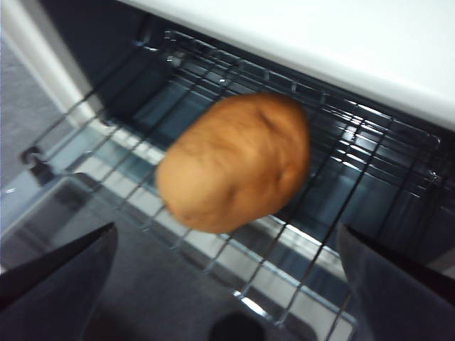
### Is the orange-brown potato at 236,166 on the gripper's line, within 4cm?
Yes

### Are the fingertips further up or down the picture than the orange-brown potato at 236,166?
Down

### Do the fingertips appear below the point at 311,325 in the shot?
No

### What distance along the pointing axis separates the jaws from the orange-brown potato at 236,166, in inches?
About 0.7in

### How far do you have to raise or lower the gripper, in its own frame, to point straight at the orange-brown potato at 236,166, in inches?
0.9in up

